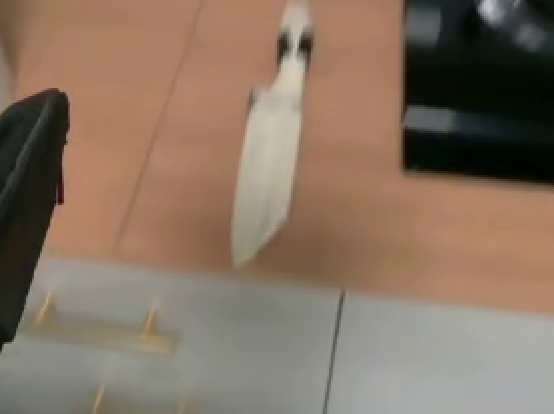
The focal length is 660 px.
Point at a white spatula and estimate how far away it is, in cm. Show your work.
Position in the image: (270, 146)
Endpoints: (247, 130), (298, 137)
Size in the image = √((298 − 247)² + (137 − 130)²) = 51 px
True size ≈ 4.0 cm
Depth = focal length × true size ÷ size in the image = 660 × 4.0 ÷ 51 = 51.8 cm
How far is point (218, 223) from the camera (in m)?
0.462
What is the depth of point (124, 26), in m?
0.600
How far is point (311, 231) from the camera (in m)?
0.458
